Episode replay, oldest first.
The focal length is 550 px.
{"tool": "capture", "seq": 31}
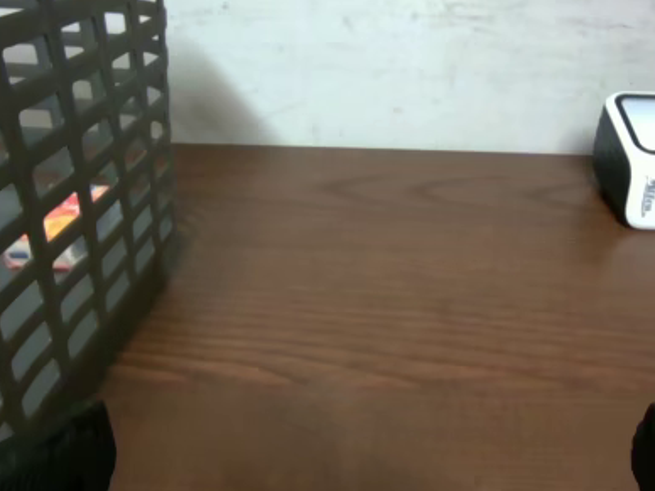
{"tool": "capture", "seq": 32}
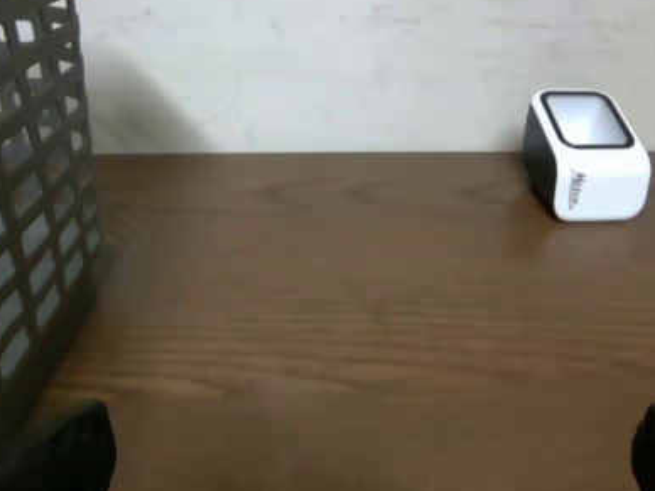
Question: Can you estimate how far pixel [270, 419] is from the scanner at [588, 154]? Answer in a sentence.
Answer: Going straight from the scanner at [588, 154] to pixel [270, 419] covers 13.5 in.

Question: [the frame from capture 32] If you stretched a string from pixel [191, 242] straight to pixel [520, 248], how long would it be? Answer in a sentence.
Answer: In the real scene, pixel [191, 242] and pixel [520, 248] are separated by 10.9 in, point to point.

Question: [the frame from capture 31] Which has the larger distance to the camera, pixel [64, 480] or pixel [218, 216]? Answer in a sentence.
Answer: Comparing pixel [218, 216] and pixel [64, 480], the more distant object is pixel [218, 216].

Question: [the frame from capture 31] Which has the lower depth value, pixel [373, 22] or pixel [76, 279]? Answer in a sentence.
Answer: Between pixel [373, 22] and pixel [76, 279], the one that comes first in depth is pixel [76, 279].

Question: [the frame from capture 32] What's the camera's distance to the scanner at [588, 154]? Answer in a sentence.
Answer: The camera sees the scanner at [588, 154] at a depth of 17.9 in.

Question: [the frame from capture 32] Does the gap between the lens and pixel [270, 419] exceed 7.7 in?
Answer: Yes

